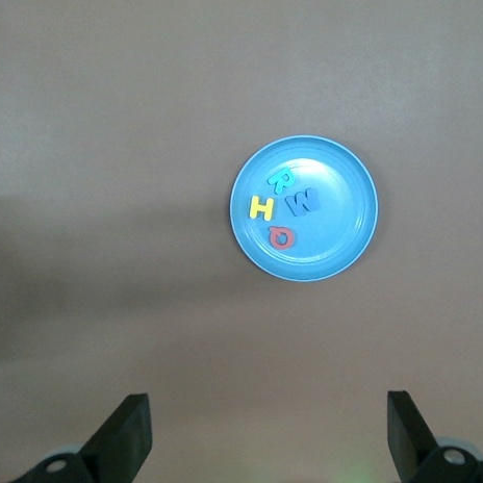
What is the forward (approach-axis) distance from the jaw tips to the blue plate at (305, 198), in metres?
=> 0.398 metres along the approach axis.
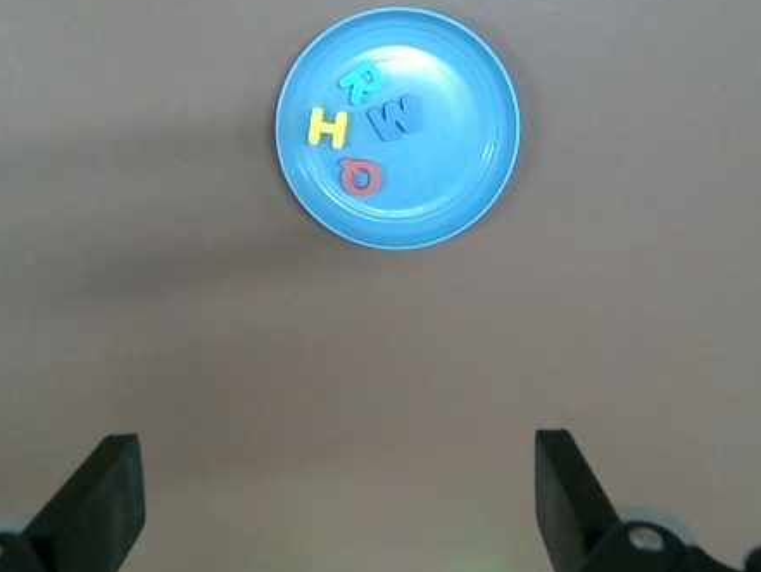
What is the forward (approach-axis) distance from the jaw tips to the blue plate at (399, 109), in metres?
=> 0.398 metres along the approach axis.
